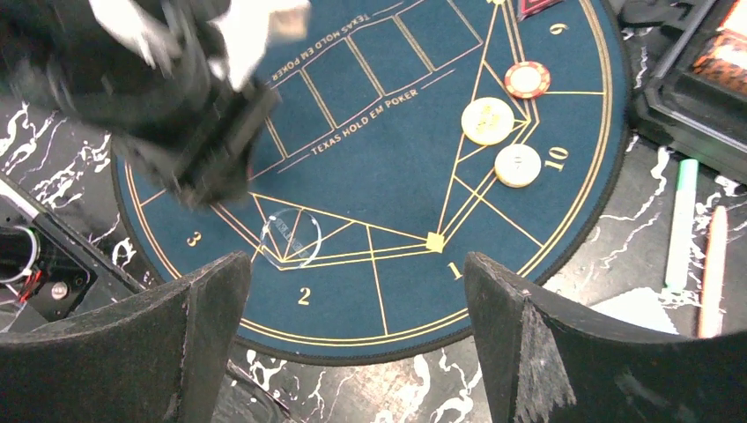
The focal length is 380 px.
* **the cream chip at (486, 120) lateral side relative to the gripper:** right
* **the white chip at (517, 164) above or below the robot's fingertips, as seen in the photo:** above
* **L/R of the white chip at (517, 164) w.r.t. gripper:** right
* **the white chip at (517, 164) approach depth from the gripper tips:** 18.6 cm
